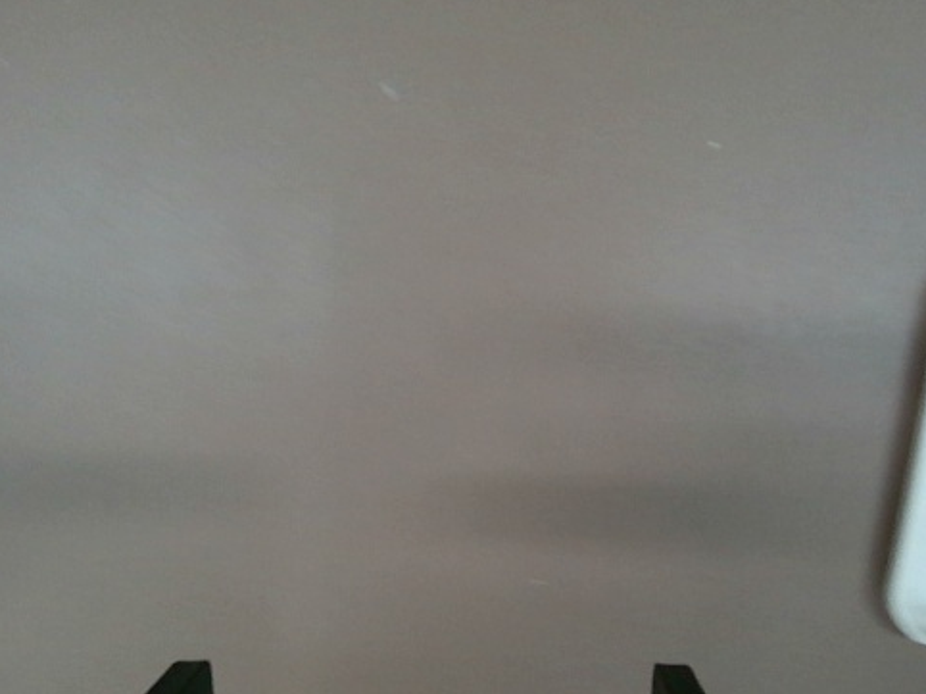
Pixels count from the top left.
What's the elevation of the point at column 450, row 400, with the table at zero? 0.0 in
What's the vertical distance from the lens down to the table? 14.7 in
